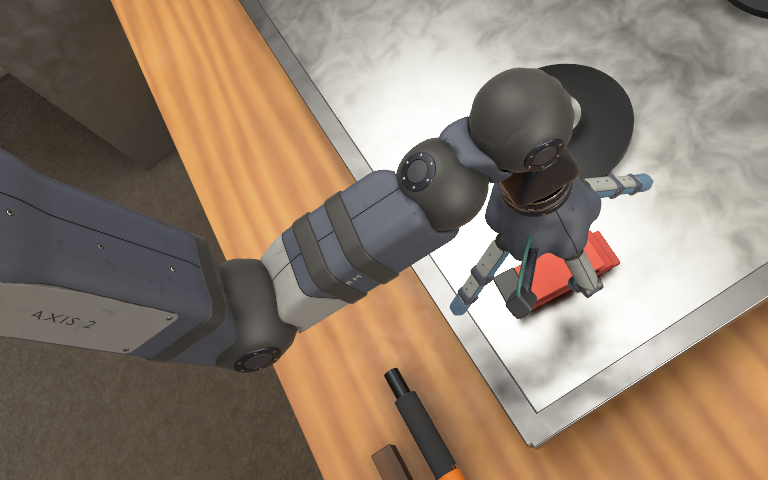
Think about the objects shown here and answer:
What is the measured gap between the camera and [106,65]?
79.07 inches

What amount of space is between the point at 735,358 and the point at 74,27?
78.37 inches

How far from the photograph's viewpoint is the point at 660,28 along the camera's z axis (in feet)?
2.700

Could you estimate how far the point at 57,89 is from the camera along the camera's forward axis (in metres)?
1.989

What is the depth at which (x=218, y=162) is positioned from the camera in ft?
3.541

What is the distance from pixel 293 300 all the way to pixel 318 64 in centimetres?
67.4

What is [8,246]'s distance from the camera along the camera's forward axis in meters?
0.281

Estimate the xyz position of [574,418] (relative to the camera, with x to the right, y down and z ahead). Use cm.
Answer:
(20.8, 19.5, 64.5)

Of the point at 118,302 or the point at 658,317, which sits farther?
the point at 658,317

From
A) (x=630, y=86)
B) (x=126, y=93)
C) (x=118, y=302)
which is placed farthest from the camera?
(x=126, y=93)

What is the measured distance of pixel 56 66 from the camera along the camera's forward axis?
1929 mm

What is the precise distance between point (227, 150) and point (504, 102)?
79.4 cm

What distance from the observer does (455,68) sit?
91.6 centimetres

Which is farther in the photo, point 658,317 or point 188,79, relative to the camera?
point 188,79

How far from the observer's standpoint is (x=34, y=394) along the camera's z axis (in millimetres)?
2192

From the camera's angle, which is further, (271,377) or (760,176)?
(271,377)

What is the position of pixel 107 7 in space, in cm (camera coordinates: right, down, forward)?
(-87.4, -73.5, 186.6)

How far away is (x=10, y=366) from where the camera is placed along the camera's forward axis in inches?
89.99

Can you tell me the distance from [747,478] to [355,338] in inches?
19.67

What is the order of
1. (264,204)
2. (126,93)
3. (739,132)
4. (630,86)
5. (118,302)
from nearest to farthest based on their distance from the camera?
(118,302), (739,132), (630,86), (264,204), (126,93)

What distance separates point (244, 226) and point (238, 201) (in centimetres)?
5.4

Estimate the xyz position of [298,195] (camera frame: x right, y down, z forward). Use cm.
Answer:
(-14.3, -7.5, 98.9)

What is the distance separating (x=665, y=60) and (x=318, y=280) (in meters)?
0.631
